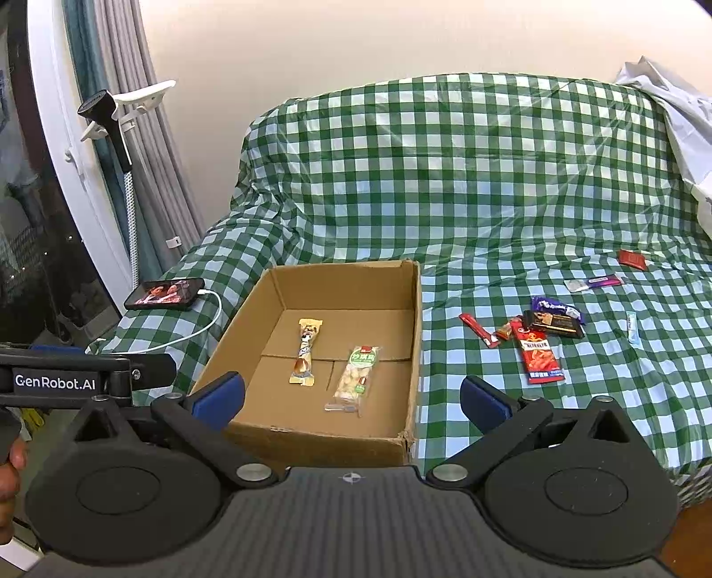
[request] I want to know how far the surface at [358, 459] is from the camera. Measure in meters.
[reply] 0.321 m
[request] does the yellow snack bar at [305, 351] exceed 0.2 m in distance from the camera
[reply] yes
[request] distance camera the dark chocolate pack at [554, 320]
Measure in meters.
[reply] 0.509 m
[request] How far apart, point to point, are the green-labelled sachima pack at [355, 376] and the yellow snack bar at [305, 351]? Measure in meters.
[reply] 0.098 m
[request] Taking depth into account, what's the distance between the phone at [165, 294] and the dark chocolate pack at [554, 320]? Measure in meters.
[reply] 0.681 m
